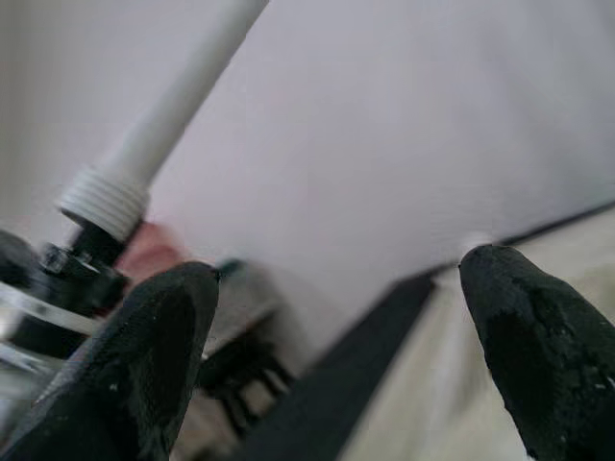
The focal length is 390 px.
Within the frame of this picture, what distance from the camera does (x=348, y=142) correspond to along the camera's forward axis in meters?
0.854

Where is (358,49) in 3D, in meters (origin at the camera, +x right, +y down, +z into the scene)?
(0.105, -0.361, 0.791)

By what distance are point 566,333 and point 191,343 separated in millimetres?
69

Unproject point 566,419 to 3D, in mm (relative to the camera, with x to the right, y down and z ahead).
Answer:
(42, 31, 63)

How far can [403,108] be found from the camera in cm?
79.7

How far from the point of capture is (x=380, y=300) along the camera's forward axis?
822 mm

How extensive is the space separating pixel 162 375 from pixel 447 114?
2.671 feet

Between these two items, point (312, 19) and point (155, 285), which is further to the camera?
point (312, 19)

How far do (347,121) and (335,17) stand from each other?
207mm

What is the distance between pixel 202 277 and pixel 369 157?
2.589 ft

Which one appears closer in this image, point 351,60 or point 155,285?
point 155,285

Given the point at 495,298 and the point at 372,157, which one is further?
the point at 372,157

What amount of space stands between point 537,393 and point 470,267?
33 millimetres

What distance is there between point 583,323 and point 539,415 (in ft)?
0.063

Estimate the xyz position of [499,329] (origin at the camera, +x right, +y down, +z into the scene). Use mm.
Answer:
(40, 21, 80)

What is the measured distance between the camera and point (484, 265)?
0.088 metres

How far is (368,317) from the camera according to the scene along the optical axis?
76.2 centimetres

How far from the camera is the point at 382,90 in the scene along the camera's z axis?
2.621 ft

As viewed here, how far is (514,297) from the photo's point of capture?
0.244 feet

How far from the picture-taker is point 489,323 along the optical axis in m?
0.084

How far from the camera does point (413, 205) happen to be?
0.844 metres
